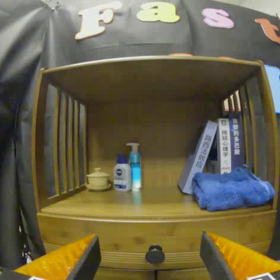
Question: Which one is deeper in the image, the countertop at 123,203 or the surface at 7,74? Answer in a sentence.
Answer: That's the surface at 7,74.

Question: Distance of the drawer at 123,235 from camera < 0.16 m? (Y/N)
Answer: N

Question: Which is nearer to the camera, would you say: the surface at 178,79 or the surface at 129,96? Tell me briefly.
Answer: Should be the surface at 178,79.

